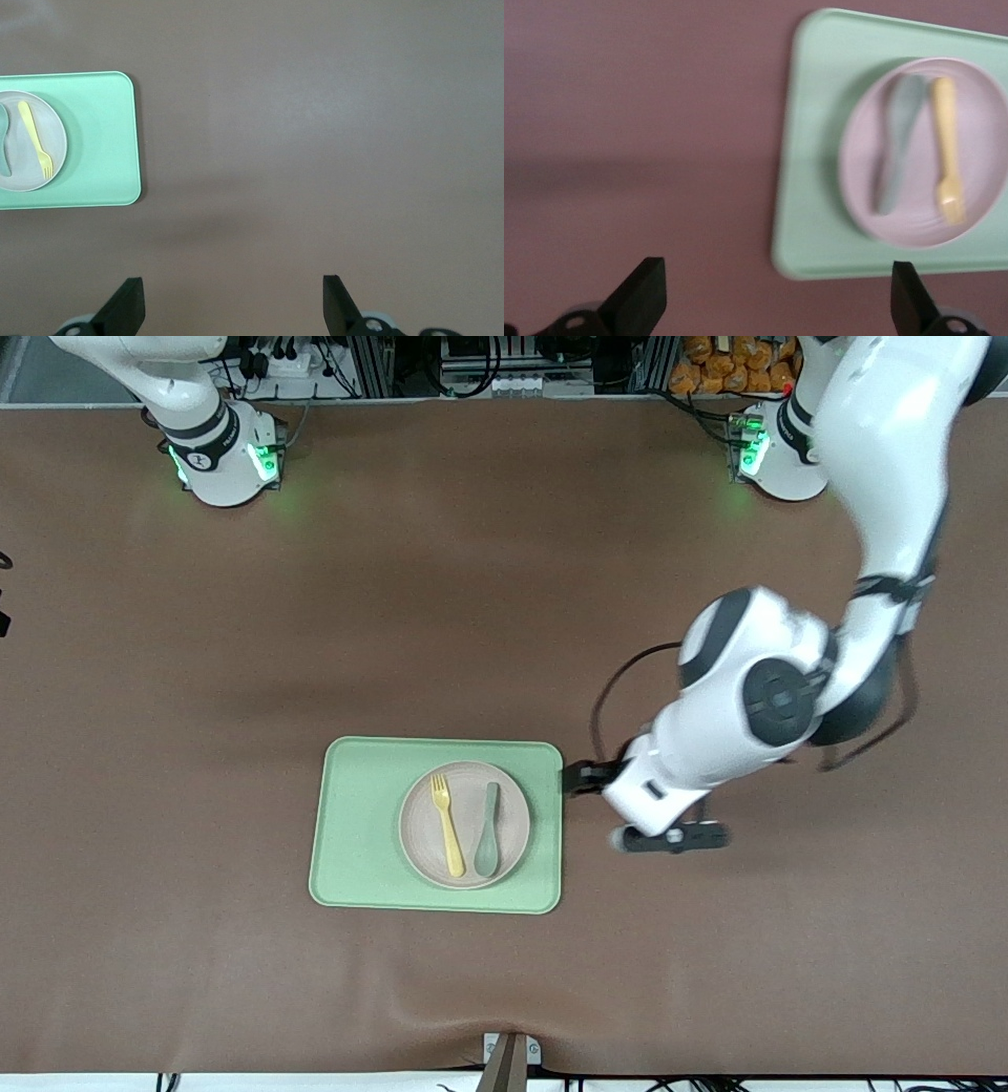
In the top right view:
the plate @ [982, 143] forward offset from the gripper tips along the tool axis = 9.9 inches
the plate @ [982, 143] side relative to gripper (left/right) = Right
